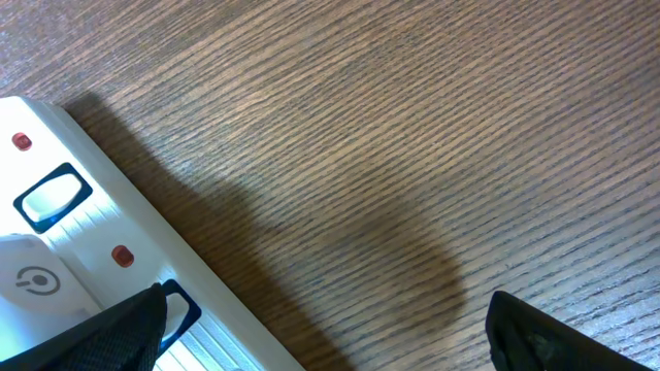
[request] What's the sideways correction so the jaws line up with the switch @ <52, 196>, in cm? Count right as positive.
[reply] -9.1
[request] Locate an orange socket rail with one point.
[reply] no orange socket rail visible
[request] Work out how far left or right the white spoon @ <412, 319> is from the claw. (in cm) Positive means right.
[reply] can't see any white spoon
